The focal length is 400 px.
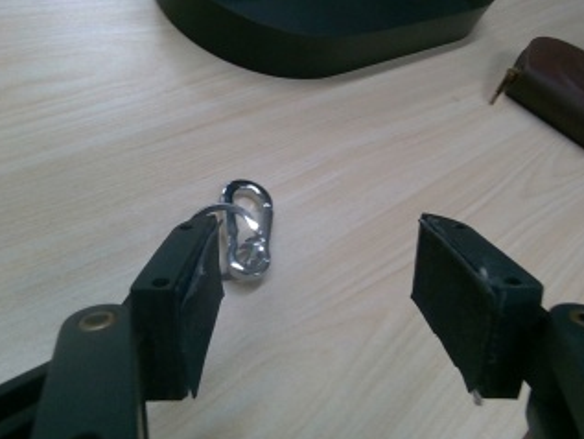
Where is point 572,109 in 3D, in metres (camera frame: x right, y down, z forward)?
(0.195, -0.076, 0.283)

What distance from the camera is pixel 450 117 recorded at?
0.875ft

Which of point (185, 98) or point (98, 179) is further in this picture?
point (185, 98)

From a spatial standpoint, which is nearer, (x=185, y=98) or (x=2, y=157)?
(x=2, y=157)

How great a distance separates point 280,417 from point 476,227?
146mm

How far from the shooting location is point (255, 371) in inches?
5.62

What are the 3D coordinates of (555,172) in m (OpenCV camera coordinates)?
(0.176, -0.031, 0.271)

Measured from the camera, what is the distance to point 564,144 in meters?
0.29

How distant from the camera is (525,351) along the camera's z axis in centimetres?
7.3

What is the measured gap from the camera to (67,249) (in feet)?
0.47

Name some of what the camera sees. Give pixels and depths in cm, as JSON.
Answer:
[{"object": "small silver metal carabiner clip", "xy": [247, 227], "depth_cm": 16.6}]

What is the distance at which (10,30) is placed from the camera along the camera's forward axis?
0.19 metres

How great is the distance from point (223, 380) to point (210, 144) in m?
0.11

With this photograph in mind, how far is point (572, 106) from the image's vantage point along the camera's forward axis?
0.927ft

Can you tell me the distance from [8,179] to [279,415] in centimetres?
13.5

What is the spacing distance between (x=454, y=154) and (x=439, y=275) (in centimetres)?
17.7

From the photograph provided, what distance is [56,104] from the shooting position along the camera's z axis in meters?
0.18

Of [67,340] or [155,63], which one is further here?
[155,63]
